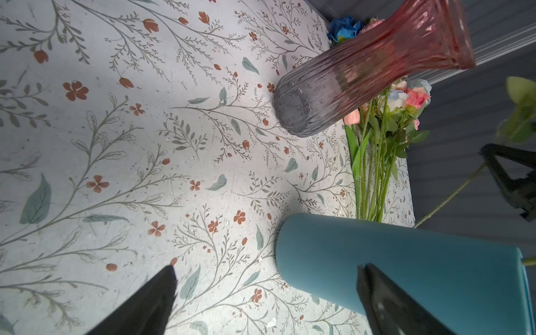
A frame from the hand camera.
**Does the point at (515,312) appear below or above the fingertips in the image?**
below

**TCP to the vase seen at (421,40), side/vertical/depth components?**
13.9 cm right, 10.8 cm up, 13.4 cm forward

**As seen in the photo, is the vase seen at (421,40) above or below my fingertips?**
above

